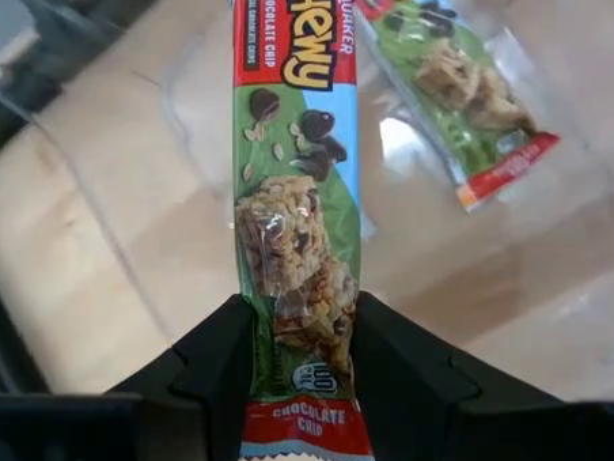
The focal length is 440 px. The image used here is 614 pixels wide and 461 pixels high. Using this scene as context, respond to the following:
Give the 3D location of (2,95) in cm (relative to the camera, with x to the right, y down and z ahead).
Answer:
(-17.2, -7.6, 23.2)

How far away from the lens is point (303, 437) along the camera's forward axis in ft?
0.308

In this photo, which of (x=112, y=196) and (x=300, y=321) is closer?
(x=300, y=321)

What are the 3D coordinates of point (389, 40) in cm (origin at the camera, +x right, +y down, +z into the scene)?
(3.3, -7.8, 18.6)

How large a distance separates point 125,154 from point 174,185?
0.114ft

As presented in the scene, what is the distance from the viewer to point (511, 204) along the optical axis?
197 millimetres

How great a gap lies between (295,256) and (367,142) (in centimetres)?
12.4

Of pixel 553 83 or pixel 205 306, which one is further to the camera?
pixel 205 306

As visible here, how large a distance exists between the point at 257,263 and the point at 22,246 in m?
0.224

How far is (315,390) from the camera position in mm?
94

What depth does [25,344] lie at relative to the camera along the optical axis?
0.254 metres

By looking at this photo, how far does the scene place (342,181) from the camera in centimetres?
10.1

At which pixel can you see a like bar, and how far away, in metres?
(457,83), 0.182 metres

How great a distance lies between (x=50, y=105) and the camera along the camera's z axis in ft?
0.792

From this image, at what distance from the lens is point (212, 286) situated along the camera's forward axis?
0.227 metres

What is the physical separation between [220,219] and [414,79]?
0.112 meters

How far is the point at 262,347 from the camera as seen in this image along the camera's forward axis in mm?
95

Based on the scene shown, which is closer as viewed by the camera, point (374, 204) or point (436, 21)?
point (436, 21)
